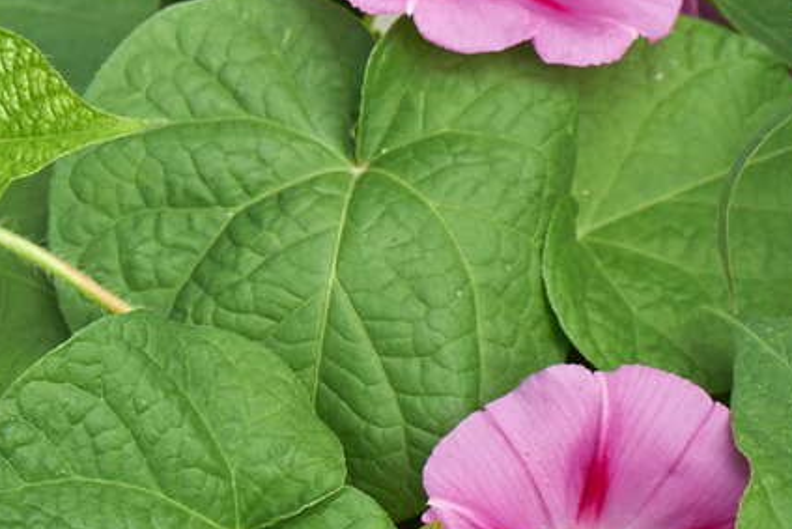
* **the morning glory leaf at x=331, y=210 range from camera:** 234 millimetres
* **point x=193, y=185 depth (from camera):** 235 millimetres
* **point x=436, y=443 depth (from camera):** 222 millimetres
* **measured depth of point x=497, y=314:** 229 millimetres
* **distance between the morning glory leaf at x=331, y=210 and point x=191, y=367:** 31 millimetres
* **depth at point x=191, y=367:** 220 millimetres
